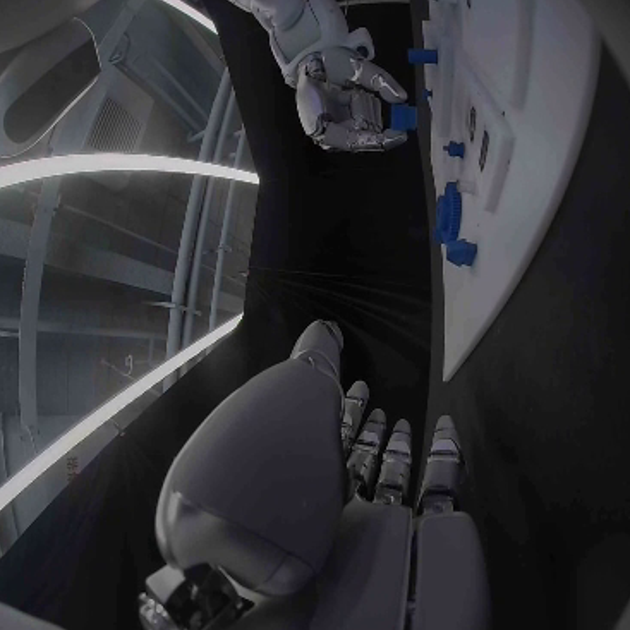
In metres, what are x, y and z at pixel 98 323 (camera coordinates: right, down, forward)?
(-1.976, 0.010, 1.591)

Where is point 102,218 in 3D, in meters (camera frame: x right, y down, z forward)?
(-1.897, -0.770, 1.537)

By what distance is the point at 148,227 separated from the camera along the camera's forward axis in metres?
2.034

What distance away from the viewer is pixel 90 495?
416 mm

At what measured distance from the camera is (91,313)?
1521 mm

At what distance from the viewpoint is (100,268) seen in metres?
1.470

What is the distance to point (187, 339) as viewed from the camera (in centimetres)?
228.0

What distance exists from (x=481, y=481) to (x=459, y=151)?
0.180 meters

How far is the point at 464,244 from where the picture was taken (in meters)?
0.134

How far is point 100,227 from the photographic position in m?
1.534

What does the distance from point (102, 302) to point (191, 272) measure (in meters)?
0.986

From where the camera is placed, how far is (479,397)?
0.116 metres

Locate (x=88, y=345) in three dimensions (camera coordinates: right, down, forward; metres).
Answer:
(-2.140, 0.179, 1.572)

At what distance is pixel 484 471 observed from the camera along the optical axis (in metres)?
0.089
